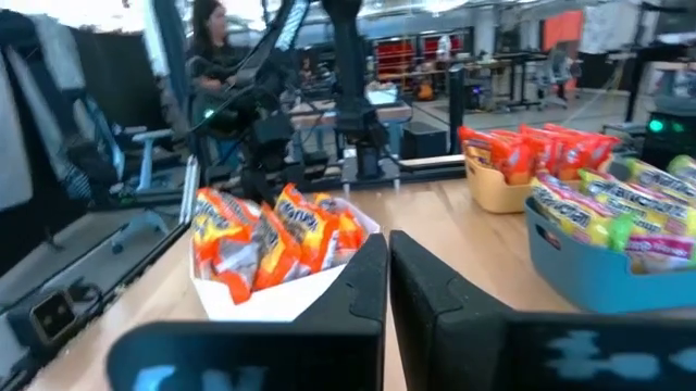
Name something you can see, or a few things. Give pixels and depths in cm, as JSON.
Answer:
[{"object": "yellow tray", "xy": [494, 190], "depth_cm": 55.5}, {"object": "blue-grey tray", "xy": [609, 277], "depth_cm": 32.2}]

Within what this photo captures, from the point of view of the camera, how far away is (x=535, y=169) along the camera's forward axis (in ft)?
1.756

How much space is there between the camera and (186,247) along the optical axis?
0.572 m

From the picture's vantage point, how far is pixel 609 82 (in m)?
4.041

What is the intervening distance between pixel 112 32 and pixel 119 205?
7.176ft

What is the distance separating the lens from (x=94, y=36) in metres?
2.210

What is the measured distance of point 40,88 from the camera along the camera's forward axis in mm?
739

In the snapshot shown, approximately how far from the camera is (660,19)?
3.230m

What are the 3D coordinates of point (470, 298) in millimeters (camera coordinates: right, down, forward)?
(23, 19, 66)

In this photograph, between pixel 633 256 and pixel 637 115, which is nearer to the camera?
pixel 633 256

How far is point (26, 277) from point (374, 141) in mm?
2424

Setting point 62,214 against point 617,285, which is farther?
point 62,214

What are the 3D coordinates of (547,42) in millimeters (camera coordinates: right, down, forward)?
(2548, -1957, 4486)

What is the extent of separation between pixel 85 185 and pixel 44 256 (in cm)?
213.4

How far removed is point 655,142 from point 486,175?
11.880 ft

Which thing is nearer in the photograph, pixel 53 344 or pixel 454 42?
pixel 53 344

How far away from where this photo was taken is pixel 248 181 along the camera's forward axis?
1.631ft

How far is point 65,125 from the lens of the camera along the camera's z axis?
763 mm
